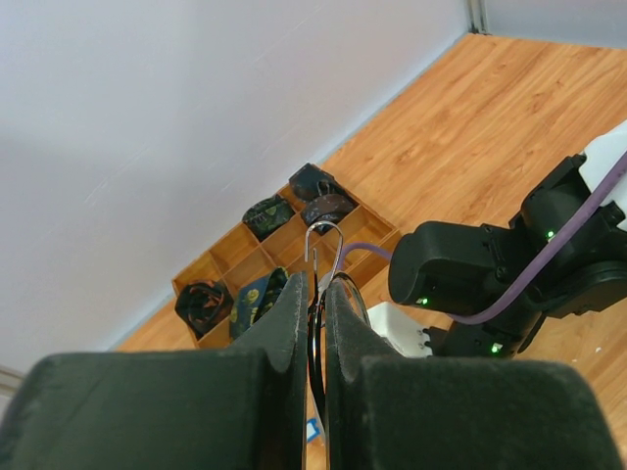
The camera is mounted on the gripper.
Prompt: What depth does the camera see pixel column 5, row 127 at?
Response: The camera is 51.4cm from pixel column 5, row 127.

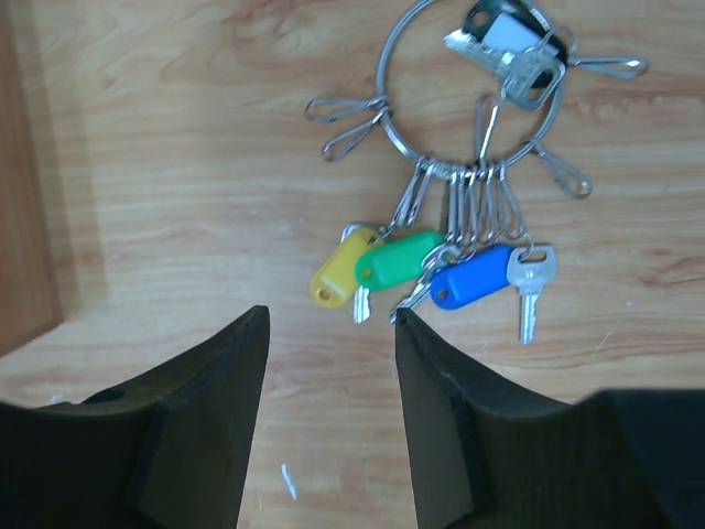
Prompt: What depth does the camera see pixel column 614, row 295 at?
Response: The camera is 21.4cm from pixel column 614, row 295.

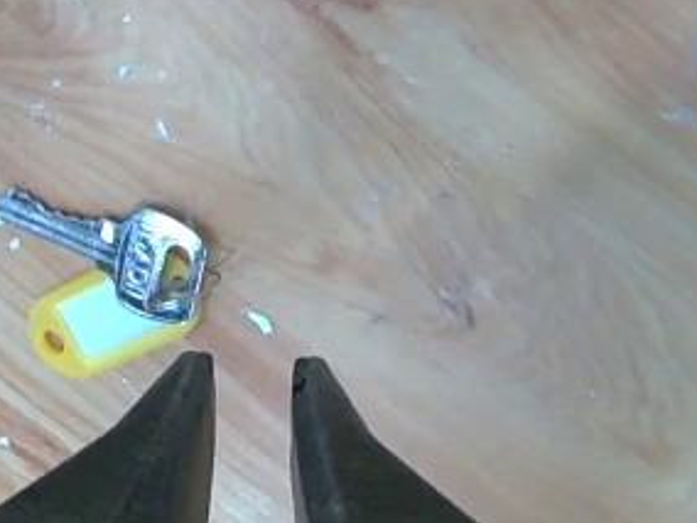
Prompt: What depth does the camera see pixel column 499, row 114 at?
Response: The camera is 17.6cm from pixel column 499, row 114.

